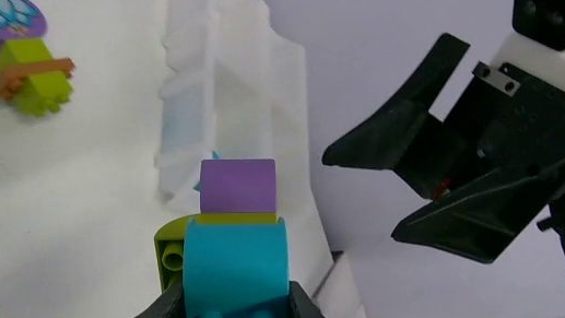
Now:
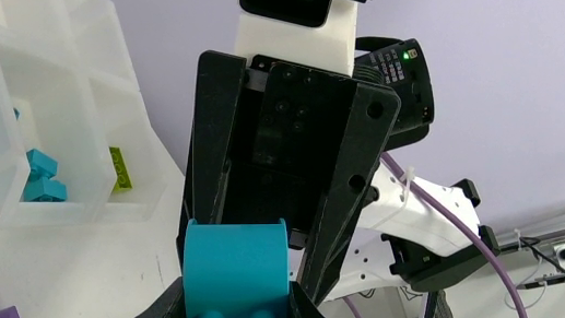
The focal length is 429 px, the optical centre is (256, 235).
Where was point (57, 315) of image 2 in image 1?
hidden
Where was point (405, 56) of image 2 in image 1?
out of view
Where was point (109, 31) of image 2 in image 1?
[296, 71]
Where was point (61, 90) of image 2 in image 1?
[247, 108]
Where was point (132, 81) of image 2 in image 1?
[304, 116]
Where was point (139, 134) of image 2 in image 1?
[297, 164]
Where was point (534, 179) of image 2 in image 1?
out of view
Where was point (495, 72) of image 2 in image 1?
out of view
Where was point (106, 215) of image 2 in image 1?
hidden
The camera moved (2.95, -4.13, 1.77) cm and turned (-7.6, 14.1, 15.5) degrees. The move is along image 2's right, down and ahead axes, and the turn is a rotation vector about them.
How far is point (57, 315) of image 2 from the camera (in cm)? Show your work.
Match in image 1: hidden, so can't triangulate
Depth by eye ≈ 46.4 cm
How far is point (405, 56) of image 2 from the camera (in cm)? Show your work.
Match in image 1: out of view, so can't triangulate
Depth by eye ≈ 25.2 cm
